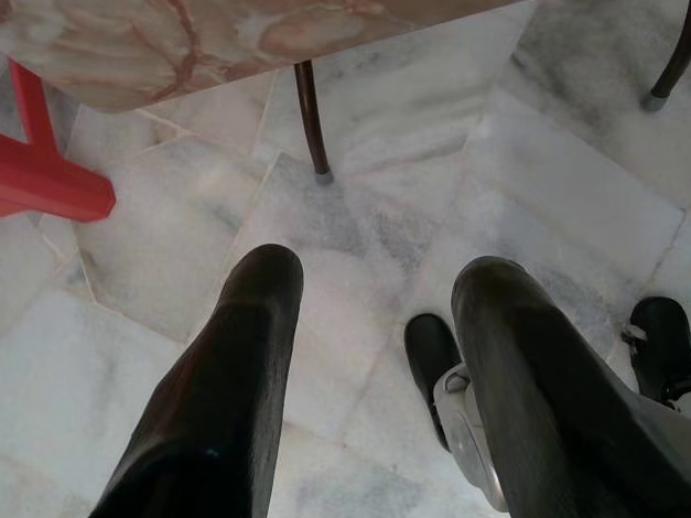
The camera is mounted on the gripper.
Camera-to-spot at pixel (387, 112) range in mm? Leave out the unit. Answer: 669
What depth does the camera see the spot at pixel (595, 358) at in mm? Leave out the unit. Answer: 69
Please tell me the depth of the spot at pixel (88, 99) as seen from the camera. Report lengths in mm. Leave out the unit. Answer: 422
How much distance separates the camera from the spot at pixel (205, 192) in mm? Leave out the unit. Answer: 693
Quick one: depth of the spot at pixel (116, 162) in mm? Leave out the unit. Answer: 717
